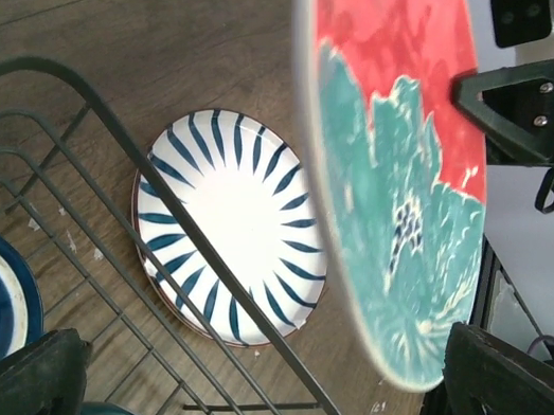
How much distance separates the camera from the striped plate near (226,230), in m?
0.345 metres.

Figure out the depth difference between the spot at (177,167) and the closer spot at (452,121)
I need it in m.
Around 0.074 metres, I think.

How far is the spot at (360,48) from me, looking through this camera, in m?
Depth: 0.157 metres.

